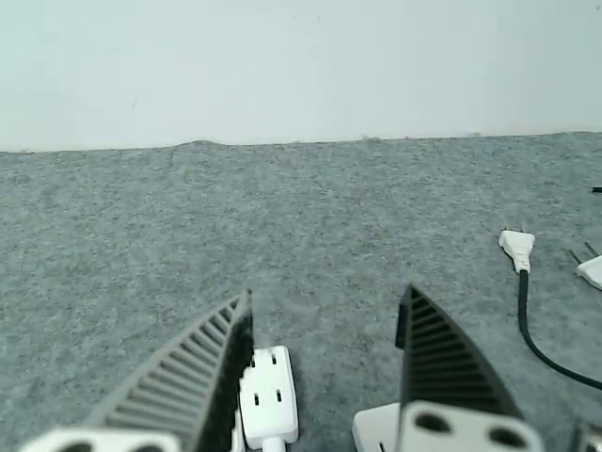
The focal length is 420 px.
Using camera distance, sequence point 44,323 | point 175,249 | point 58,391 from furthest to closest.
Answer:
point 175,249
point 44,323
point 58,391

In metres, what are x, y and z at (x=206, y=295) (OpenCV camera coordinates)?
(-0.065, 0.047, 0.297)

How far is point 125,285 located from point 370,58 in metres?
0.307

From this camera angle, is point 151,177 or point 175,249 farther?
point 151,177

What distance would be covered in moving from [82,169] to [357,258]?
11.37 inches

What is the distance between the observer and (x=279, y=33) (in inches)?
15.60

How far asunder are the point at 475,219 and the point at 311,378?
0.205 m

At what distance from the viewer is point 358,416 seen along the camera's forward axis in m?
0.212

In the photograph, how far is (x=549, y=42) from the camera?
423 millimetres

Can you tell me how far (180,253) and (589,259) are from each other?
1.031 ft

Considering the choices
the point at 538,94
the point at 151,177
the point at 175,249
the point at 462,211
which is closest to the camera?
the point at 175,249

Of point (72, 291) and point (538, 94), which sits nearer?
point (72, 291)

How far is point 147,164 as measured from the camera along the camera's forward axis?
0.426 m

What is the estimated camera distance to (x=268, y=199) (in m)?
0.382

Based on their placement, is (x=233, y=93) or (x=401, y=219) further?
(x=233, y=93)

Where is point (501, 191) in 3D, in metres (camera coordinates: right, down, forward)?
(0.188, -0.033, 0.395)

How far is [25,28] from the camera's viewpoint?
368 mm

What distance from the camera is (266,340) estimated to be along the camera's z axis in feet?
0.881

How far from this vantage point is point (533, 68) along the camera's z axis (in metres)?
0.440

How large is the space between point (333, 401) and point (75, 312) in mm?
182

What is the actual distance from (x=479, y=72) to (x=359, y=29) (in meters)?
0.136

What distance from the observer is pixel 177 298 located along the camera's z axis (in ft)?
0.970

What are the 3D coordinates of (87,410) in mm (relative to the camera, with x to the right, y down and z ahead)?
(-118, 101, 236)
